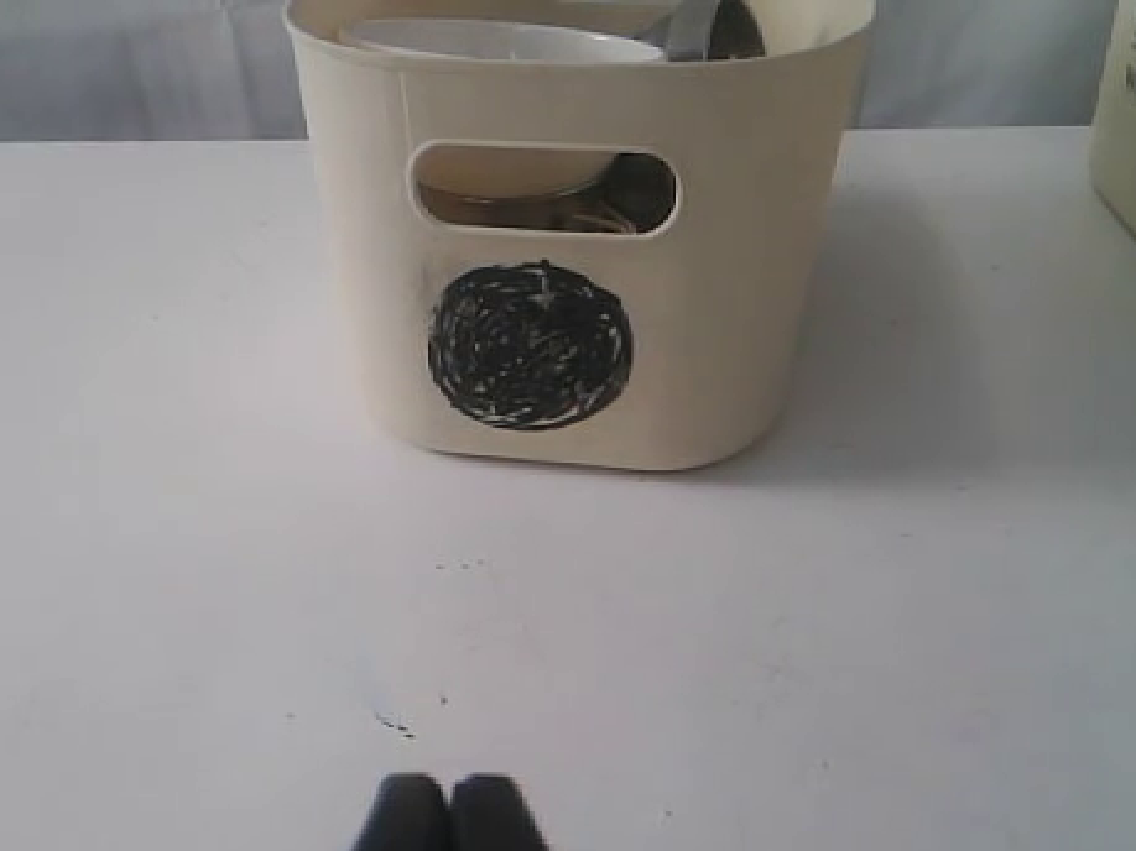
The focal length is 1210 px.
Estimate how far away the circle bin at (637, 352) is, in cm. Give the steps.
Actual size ≈ 15.1 cm
Edges: (330, 235), (817, 235)
Size in the image = 817 - 330 = 487 px
Depth = focal length × actual size / size in the image = 1210 × 15.1 / 487 = 37.5 cm
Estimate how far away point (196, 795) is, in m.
0.318
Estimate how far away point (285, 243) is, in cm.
58.7
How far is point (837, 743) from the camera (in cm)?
32.2
